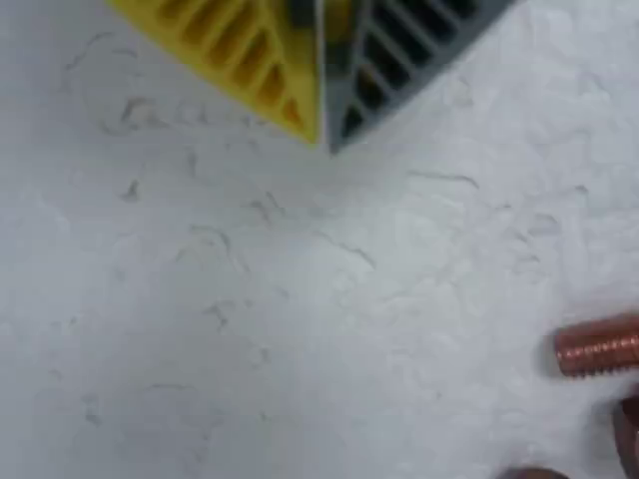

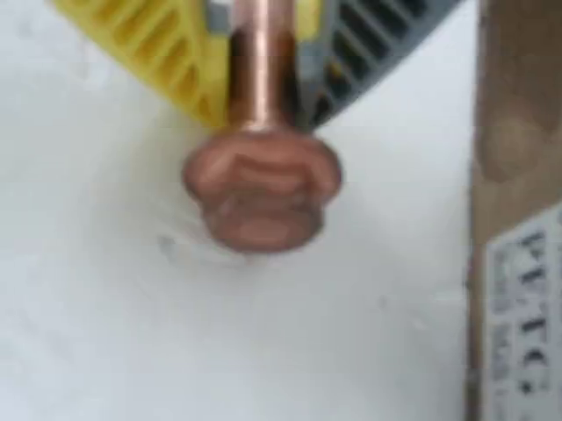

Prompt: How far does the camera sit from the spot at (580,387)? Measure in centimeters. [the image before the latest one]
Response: 14.1 cm.

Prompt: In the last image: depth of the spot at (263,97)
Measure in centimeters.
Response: 8.6 cm.

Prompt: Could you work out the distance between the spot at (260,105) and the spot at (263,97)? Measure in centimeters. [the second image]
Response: 0.2 cm.

